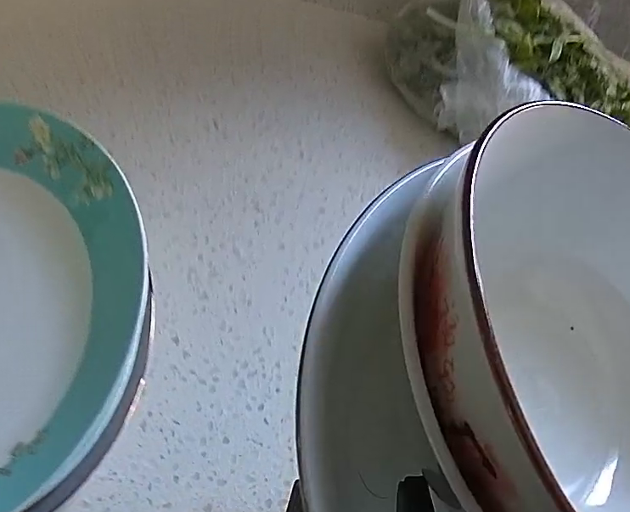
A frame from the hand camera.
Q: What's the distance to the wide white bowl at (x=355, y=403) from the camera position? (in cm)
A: 10.1 cm.
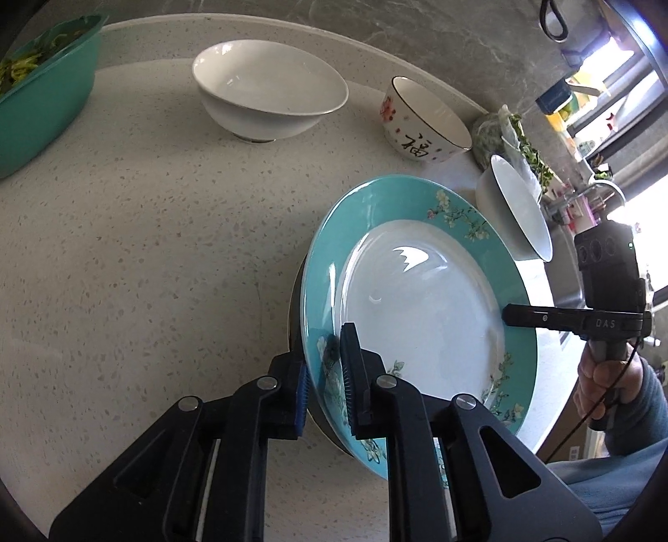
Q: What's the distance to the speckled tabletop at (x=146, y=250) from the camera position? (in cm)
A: 12.7 cm.
